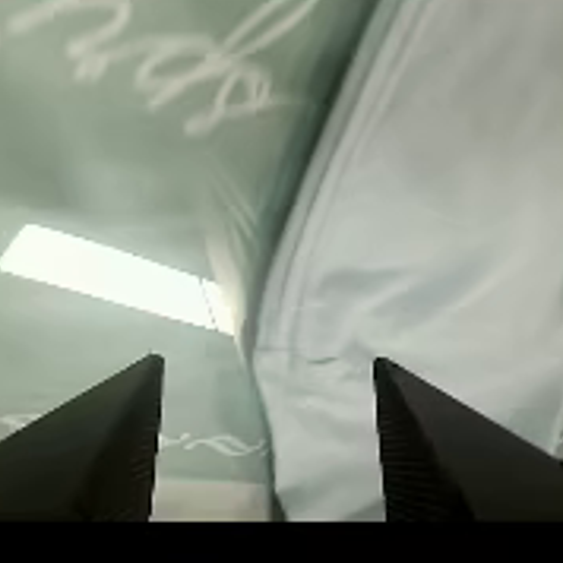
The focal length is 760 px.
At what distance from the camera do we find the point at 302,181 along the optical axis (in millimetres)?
195

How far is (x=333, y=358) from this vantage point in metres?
0.25

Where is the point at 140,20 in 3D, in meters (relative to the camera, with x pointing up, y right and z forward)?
(0.051, -0.028, 0.148)

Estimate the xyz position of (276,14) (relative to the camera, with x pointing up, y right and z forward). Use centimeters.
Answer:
(5.7, -0.1, 16.0)

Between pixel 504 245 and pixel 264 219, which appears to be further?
pixel 504 245

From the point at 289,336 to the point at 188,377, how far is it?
33 millimetres

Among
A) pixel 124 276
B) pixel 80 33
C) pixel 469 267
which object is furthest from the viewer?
pixel 469 267

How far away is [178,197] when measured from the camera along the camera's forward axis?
0.18 meters

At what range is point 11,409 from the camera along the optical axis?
0.20m

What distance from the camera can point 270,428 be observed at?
0.870 ft

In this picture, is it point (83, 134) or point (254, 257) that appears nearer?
point (83, 134)

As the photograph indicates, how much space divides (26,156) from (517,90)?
13.1cm

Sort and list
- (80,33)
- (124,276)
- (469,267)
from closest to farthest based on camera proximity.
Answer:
(80,33) → (124,276) → (469,267)

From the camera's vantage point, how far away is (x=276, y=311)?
0.736ft

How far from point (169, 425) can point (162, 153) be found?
0.330 feet

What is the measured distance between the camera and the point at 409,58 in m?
0.18

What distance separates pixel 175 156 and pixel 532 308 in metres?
0.17

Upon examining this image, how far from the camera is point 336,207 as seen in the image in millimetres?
207

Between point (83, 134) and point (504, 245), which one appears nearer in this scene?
point (83, 134)

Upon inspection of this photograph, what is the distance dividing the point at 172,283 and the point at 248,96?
55 millimetres

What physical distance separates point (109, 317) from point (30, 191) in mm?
46

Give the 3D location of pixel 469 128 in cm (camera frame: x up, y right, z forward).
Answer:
(4.2, 5.2, 20.9)

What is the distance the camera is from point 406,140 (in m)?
0.20
